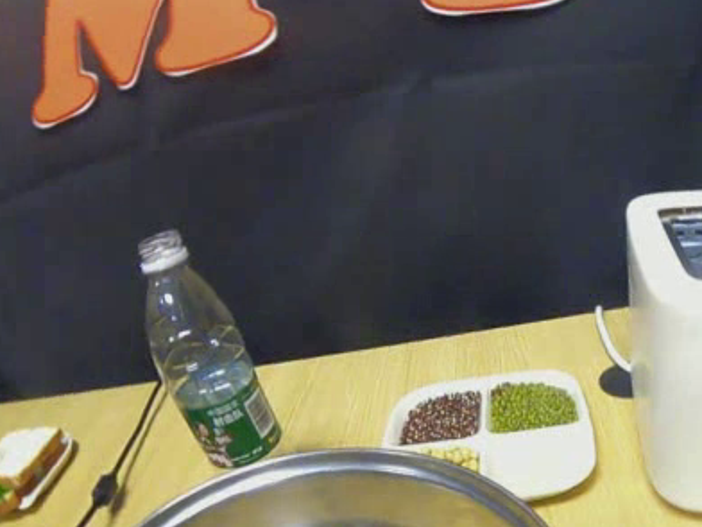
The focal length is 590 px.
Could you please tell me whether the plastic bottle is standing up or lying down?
The plastic bottle is standing upright.
depth of the dish @ (496, 425)
39.5 cm
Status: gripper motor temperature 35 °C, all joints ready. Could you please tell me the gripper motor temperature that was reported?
35 °C
Is it point (509, 29) or point (228, 449) that's closer to the camera?
point (228, 449)
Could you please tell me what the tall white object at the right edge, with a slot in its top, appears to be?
It appears to be a white toaster.
Find the depth of point (314, 221).
64.2 cm
How far is the bottle @ (206, 354) from where the picture was taken?
35.0 cm
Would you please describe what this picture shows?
A wooden table in front of a dark backdrop with orange lettering holds a clear plastic bottle with a green label, a divided white dish of beans, a sandwich, a white appliance and the rim of a round metal vessel.
